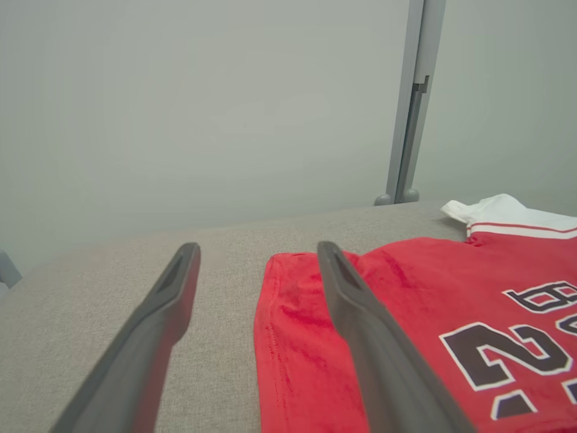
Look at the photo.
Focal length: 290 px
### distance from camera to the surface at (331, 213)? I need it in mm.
Roughly 421 mm from the viewpoint.

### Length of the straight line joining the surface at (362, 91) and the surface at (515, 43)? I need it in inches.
I'd say 13.4 in.

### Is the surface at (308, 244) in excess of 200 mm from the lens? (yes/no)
Yes.

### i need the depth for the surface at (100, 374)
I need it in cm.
5.6 cm from the camera.

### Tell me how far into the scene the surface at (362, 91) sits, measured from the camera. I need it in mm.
Roughly 629 mm.

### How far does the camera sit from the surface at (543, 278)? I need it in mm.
Looks like 265 mm.

